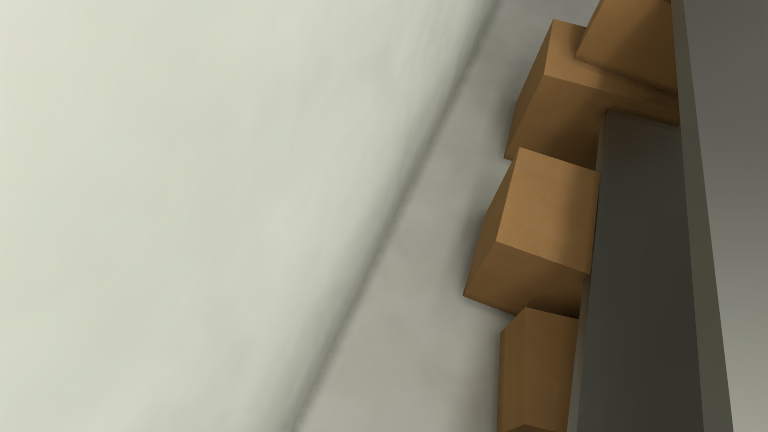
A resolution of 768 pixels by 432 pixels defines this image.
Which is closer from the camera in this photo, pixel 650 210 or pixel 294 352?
pixel 294 352

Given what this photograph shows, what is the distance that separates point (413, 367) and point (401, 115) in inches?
34.13

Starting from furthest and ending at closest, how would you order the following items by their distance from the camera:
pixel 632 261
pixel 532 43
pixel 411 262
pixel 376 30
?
pixel 532 43 > pixel 411 262 > pixel 632 261 > pixel 376 30

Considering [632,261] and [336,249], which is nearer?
[336,249]

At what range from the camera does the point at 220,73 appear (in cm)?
32.9

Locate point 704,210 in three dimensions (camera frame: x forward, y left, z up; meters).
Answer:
(0.727, -0.591, 0.010)

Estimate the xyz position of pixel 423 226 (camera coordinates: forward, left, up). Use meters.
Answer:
(1.739, -0.174, -0.046)

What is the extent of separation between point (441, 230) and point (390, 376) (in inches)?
25.87

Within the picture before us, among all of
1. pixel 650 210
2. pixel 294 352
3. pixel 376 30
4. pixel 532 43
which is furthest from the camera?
pixel 532 43

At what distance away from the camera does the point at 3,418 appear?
0.829ft

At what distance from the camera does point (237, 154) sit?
1.300 feet

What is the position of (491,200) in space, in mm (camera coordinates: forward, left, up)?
(1857, -506, 73)

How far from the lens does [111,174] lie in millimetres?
263

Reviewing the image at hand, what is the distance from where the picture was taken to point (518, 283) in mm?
1352

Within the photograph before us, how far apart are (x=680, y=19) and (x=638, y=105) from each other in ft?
1.504

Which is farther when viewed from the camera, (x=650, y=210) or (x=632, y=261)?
(x=650, y=210)

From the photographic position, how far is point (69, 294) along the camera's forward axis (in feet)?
0.873

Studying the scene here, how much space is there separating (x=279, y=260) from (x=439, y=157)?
4.899ft

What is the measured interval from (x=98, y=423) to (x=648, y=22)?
1.916m

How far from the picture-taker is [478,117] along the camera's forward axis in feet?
7.194

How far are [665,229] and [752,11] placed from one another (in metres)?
0.706

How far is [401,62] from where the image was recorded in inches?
34.65

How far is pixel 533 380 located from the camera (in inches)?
45.42
